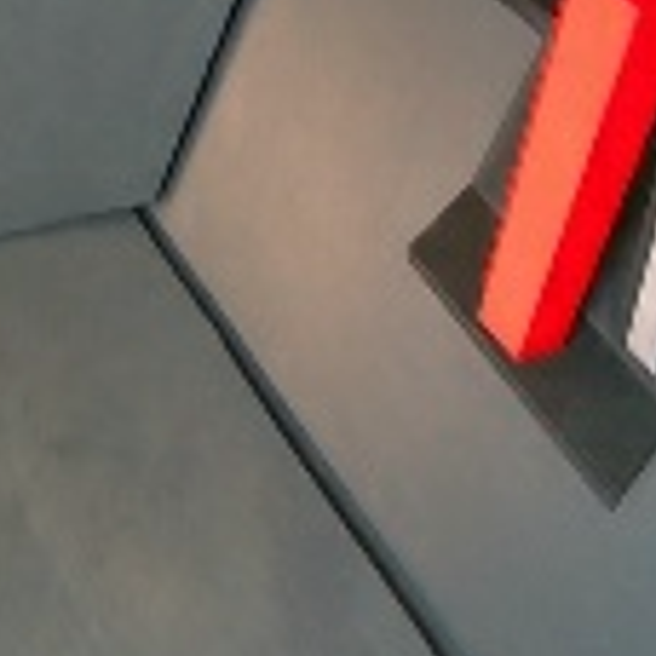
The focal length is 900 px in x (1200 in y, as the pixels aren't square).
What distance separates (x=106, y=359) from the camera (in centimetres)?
51.0

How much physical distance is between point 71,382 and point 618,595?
0.299 meters

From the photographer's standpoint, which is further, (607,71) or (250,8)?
(250,8)

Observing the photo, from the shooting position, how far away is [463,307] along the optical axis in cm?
38.0

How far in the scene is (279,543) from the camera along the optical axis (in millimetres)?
466

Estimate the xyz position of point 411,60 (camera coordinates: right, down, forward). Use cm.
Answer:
(4.0, -9.6, 42.3)

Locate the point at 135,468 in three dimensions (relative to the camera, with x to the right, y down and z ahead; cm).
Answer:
(-10.0, 5.5, 48.7)

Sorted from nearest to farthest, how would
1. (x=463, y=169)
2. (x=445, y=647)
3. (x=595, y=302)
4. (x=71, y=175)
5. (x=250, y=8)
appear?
(x=595, y=302) → (x=463, y=169) → (x=445, y=647) → (x=250, y=8) → (x=71, y=175)

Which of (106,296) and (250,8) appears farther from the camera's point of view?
(106,296)

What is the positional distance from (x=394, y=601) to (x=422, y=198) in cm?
15.1

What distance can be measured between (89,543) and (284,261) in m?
0.147

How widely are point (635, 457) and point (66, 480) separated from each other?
0.294 meters

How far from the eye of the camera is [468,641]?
43.9cm

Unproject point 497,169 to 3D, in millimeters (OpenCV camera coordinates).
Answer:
(76, -53, 395)

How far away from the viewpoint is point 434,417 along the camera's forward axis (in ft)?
1.434

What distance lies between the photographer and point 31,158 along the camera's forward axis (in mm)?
517

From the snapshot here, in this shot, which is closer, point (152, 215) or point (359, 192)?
point (359, 192)

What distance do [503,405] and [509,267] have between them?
0.085 meters

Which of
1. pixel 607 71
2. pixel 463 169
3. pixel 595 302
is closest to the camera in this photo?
pixel 607 71

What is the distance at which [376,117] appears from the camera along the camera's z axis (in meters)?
0.438

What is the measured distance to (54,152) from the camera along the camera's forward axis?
51.5 cm

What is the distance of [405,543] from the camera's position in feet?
1.496
